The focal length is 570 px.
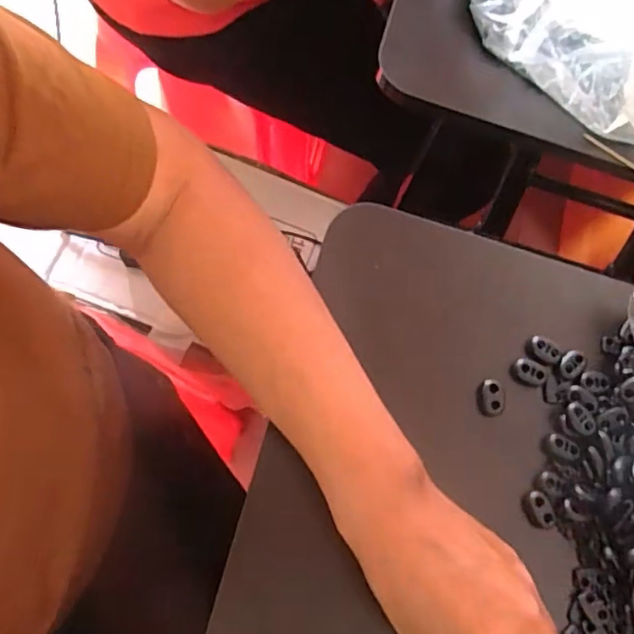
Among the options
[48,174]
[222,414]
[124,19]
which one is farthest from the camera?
[222,414]

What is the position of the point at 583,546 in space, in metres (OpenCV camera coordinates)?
(0.159, 0.137, 0.332)

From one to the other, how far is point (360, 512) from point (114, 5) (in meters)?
0.593

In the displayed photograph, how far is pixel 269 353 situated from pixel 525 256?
0.197 metres

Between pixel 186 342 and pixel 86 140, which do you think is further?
pixel 186 342

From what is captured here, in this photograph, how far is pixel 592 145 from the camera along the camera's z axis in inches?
16.44

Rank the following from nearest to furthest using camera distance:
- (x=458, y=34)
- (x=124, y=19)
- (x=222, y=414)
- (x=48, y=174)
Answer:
1. (x=48, y=174)
2. (x=458, y=34)
3. (x=124, y=19)
4. (x=222, y=414)

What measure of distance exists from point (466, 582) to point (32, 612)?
239mm

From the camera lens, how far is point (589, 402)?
35.0cm

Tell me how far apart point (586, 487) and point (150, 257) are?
0.285m

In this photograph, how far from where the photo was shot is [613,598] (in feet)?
1.063

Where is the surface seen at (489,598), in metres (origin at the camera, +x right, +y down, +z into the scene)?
(0.081, 0.131, 0.262)

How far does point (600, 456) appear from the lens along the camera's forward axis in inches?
13.35

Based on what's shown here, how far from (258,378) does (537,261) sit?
20.9cm

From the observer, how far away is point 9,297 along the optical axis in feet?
0.836

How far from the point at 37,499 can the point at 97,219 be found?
0.490ft

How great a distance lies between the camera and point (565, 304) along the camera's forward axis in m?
0.370

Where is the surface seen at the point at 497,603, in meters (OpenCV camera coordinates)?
(0.084, 0.133, 0.262)

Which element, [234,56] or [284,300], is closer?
[284,300]

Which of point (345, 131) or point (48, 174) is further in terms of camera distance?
point (345, 131)

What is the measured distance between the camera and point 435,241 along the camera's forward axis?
368mm

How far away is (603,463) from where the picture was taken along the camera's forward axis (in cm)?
33.7

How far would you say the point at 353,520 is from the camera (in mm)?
282
